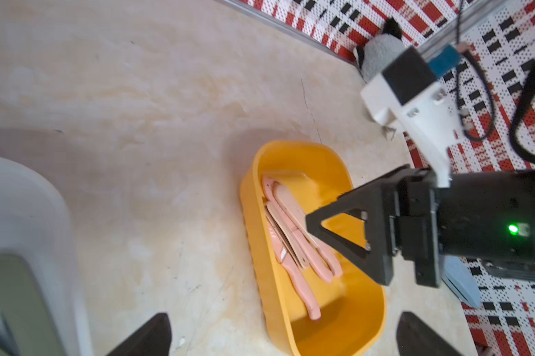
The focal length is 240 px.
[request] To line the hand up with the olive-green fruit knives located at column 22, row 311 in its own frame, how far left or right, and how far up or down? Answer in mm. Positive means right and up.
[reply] -187, -61
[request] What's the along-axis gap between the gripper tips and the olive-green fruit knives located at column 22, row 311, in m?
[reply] 0.052
